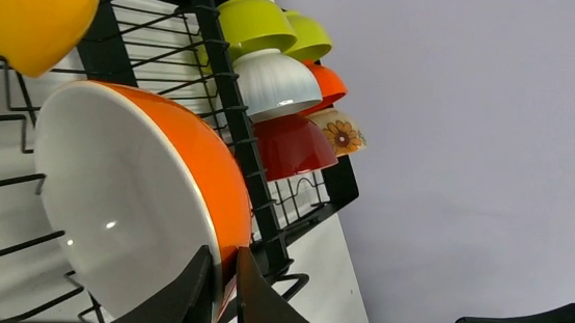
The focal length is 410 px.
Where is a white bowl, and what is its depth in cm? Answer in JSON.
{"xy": [278, 86], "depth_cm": 39.8}
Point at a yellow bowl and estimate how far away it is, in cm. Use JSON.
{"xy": [312, 45], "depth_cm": 50.7}
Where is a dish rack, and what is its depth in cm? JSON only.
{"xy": [156, 16], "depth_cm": 40.9}
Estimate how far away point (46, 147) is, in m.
0.18
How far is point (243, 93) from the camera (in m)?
0.40
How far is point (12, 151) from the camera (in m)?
0.28
